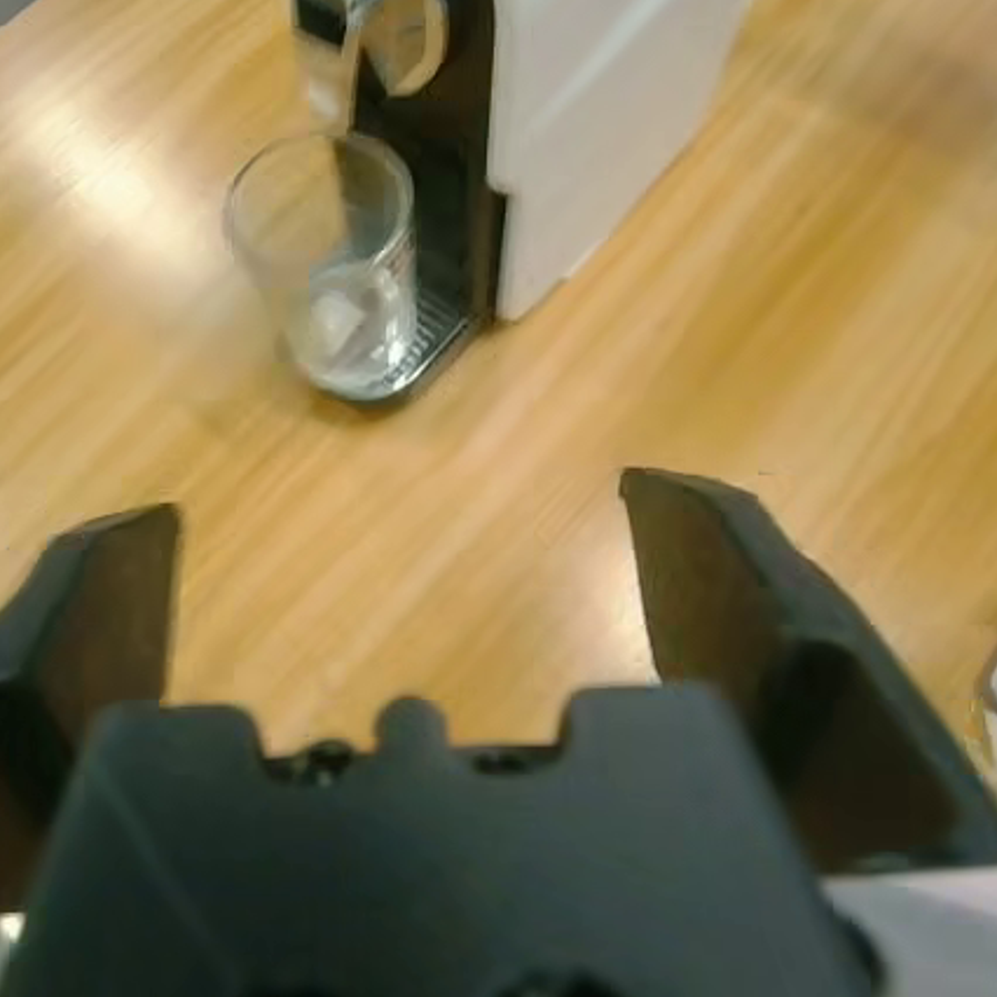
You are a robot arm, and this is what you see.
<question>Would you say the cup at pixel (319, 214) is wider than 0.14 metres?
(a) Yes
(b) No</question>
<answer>(b)</answer>
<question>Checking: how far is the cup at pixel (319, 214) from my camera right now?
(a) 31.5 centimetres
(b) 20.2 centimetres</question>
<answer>(a)</answer>
